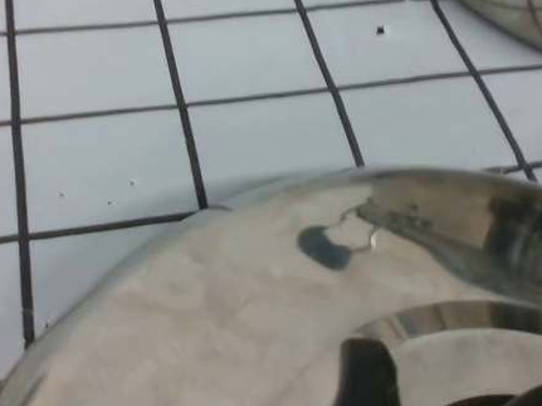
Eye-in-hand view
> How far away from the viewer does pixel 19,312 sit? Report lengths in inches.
Its depth is about 7.2 inches.
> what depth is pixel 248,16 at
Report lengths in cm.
The camera is 26.0 centimeters from pixel 248,16.
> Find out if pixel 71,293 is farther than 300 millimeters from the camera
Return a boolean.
false
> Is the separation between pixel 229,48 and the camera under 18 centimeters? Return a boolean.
false
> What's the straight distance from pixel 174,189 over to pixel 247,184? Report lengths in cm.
Just about 2.0 centimeters.
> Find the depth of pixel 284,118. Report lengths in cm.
Its depth is about 23.1 centimeters.
